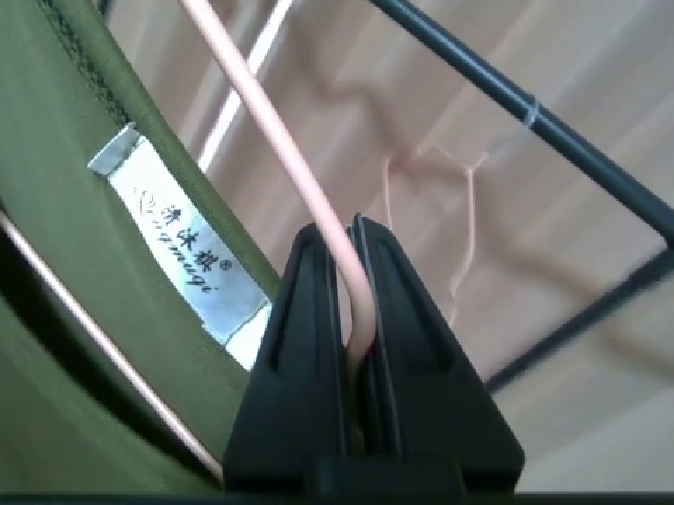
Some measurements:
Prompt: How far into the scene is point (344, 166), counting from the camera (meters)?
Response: Somewhere near 0.734 meters.

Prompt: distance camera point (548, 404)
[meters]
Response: It's about 0.788 meters away.

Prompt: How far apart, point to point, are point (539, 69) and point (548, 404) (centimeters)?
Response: Around 53.6 centimeters.

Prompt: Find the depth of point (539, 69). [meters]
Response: That's 0.594 meters.

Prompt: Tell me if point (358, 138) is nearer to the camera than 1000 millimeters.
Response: Yes

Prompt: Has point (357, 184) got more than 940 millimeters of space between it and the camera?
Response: No

